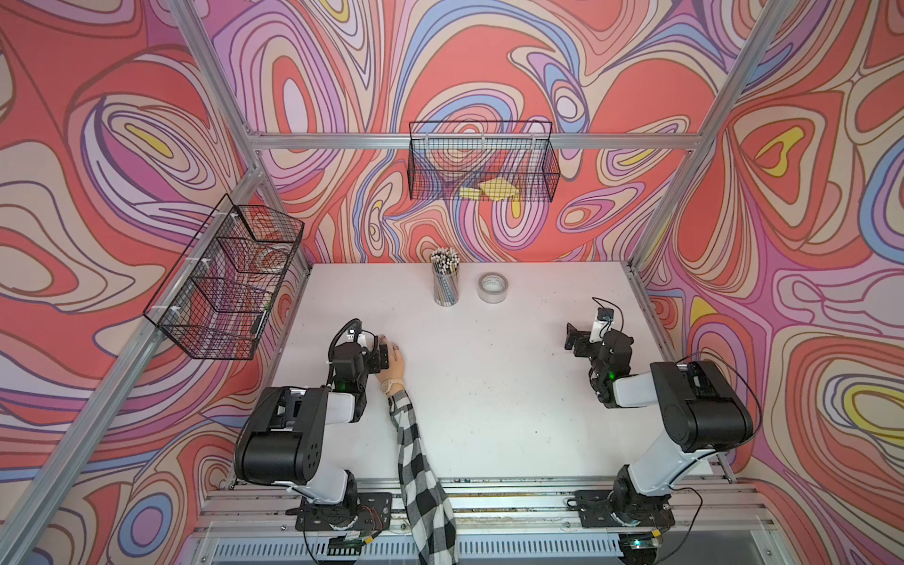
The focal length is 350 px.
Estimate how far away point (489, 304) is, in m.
1.121
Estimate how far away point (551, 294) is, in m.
1.151
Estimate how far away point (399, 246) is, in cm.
121.3
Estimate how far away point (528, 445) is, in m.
0.840
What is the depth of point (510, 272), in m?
1.230
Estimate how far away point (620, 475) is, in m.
0.695
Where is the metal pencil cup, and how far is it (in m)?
(446, 263), 0.985 m
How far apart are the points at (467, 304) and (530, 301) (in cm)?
20.8
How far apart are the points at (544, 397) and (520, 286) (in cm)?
37.6
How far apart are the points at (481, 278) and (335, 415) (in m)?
0.662
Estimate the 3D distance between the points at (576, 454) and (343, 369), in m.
0.582
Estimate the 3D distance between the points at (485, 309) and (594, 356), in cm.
38.4
